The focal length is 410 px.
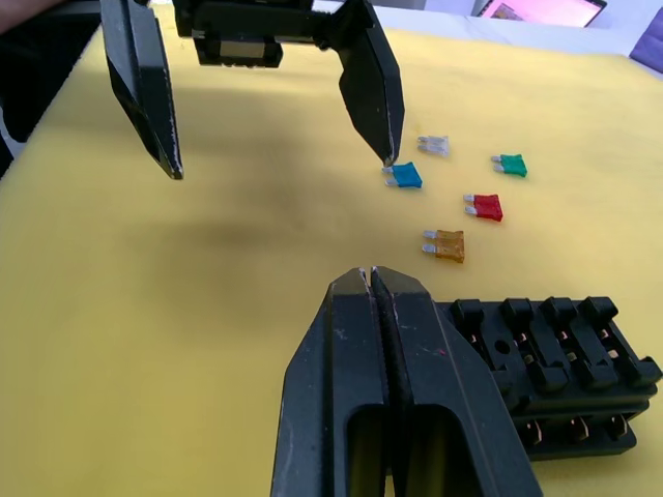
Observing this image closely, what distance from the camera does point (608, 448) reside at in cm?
11.9

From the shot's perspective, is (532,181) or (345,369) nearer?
(345,369)

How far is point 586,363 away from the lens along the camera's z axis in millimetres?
113

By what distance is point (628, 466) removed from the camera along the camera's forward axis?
0.12 metres

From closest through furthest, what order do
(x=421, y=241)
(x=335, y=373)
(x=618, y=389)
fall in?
(x=335, y=373)
(x=618, y=389)
(x=421, y=241)

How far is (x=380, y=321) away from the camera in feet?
0.25

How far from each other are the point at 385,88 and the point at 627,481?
5.98 inches

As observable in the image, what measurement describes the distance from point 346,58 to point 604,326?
14.2 cm

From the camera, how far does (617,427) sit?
0.393 feet

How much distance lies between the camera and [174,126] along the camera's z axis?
120mm

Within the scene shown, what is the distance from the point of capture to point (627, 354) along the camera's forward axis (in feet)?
0.39

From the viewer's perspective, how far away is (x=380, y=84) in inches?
6.14

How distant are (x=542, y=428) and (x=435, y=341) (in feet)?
0.25

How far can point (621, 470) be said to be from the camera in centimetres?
12.0

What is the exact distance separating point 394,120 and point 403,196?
4.7 cm

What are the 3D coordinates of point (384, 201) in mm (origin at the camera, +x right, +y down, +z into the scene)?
(27, -22, 192)

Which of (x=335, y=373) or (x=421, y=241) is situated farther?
(x=421, y=241)

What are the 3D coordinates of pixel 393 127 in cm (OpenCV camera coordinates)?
(2.6, -4.7, 15.8)

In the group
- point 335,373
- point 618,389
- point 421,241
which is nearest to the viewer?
point 335,373

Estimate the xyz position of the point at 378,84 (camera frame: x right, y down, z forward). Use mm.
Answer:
(20, -64, 157)

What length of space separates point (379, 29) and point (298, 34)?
3.7cm

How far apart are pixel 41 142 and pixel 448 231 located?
0.642ft

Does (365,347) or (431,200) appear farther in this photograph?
(431,200)
